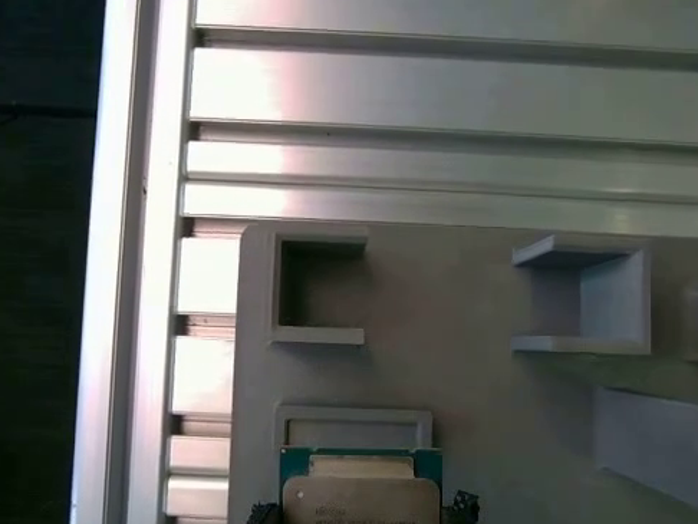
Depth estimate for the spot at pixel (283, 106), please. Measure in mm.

I'd say 239 millimetres.

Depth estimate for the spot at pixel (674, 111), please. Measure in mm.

I'd say 246 millimetres.

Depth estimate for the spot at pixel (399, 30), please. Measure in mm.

I'd say 245 millimetres.

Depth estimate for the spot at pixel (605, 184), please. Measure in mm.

I'd say 242 millimetres.

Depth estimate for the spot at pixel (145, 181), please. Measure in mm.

I'd say 236 millimetres.

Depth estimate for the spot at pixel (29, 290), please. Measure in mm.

I'd say 1044 millimetres.

